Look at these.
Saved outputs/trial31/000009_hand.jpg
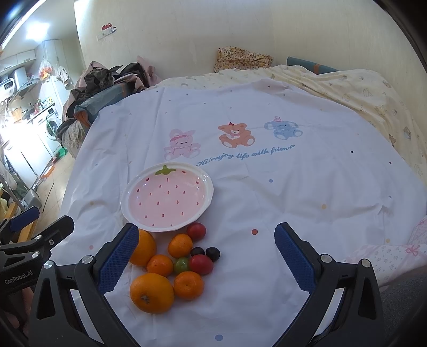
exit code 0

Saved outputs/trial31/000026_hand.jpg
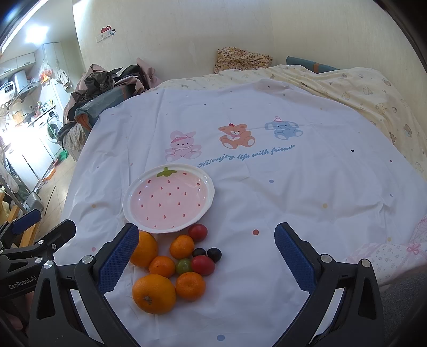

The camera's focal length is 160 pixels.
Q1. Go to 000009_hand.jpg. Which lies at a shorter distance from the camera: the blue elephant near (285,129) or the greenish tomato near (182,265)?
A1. The greenish tomato.

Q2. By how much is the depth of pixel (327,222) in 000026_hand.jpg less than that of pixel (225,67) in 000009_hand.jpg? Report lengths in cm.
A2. 116.0 centimeters.

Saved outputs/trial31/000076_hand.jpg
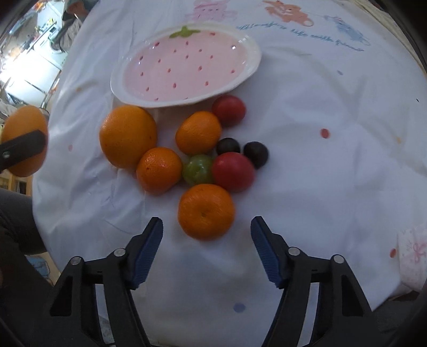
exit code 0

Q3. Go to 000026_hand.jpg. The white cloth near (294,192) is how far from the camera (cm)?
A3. 30.7 centimeters.

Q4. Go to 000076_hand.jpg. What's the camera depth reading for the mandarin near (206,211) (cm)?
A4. 10.9 centimeters.

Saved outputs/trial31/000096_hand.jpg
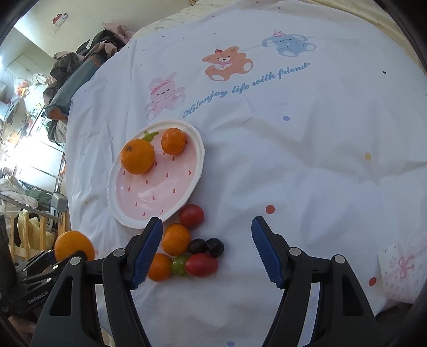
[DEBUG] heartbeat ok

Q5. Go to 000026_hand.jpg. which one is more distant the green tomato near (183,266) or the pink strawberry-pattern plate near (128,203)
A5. The pink strawberry-pattern plate.

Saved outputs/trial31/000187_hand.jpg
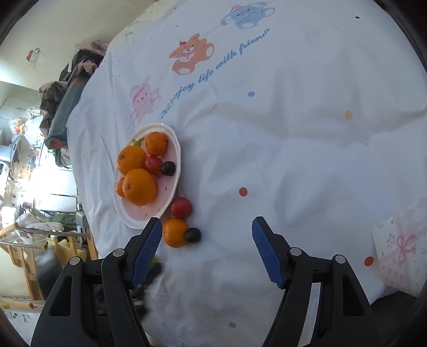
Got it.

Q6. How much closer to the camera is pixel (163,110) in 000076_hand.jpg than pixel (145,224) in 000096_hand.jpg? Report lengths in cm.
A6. 4.7 centimeters.

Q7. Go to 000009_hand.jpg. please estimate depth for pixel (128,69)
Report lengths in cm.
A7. 106.7 centimeters.

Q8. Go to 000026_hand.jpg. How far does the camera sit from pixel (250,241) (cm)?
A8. 24.9 centimeters.

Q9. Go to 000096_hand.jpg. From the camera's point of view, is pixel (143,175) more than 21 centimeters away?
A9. Yep.

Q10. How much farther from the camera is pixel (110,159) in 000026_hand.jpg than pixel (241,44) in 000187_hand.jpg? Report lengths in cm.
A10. 26.4 centimeters.

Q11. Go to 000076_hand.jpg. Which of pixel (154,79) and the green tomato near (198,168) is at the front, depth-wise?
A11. The green tomato near (198,168).

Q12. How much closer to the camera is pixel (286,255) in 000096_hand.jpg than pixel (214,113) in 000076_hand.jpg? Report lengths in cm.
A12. 7.7 centimeters.

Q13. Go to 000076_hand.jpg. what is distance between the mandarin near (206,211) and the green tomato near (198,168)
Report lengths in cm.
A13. 3.8 centimeters.

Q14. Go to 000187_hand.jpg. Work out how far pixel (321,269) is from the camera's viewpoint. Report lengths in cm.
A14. 6.1 centimeters.

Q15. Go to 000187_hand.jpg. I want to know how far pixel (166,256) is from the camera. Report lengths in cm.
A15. 24.1 centimeters.

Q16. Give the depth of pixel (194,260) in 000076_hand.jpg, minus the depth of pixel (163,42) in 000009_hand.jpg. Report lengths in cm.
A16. -103.5 centimeters.

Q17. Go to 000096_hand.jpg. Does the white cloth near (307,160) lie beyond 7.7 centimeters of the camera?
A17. Yep.

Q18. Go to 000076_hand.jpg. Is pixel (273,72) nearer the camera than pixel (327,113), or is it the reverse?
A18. Pixel (327,113).

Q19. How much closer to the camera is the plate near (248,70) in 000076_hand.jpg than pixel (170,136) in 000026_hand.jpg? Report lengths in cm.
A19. 39.6 centimeters.

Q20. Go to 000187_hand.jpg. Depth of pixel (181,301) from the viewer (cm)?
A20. 19.9 centimeters.

